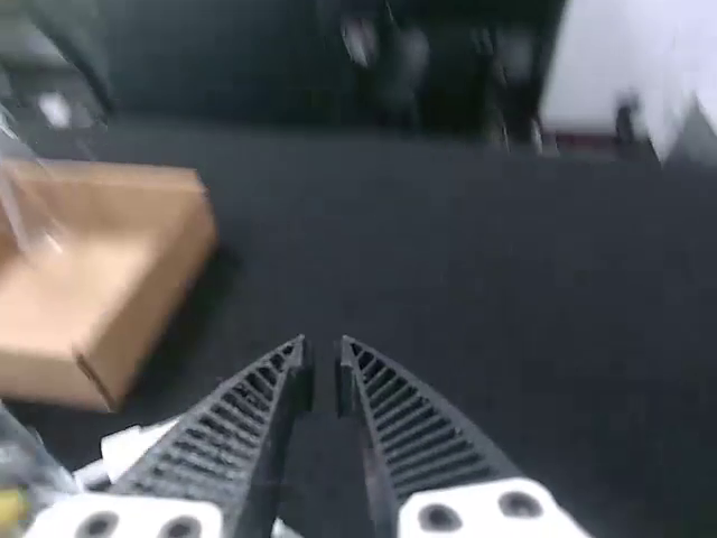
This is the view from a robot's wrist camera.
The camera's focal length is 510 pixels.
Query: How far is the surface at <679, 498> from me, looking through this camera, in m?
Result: 0.226 m
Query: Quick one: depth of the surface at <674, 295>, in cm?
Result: 30.7 cm
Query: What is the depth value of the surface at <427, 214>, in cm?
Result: 37.6 cm
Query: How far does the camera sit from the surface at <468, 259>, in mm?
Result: 341 mm
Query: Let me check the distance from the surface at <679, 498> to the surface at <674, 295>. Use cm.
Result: 12.8 cm
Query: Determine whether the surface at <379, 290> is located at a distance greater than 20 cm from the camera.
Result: yes
